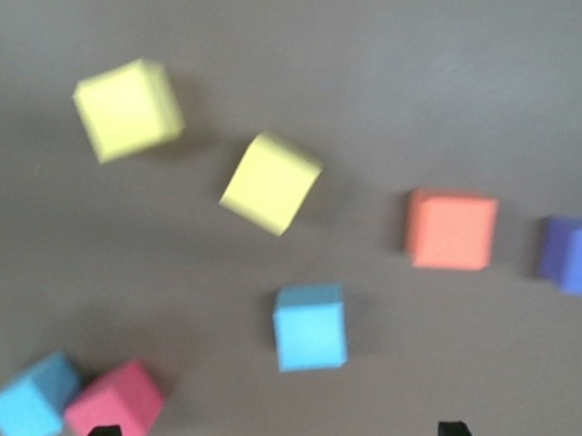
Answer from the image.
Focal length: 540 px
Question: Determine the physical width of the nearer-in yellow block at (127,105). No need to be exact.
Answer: ~85mm.

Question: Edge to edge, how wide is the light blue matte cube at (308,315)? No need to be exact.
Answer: ~65mm.

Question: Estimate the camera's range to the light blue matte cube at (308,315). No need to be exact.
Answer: ~490mm.

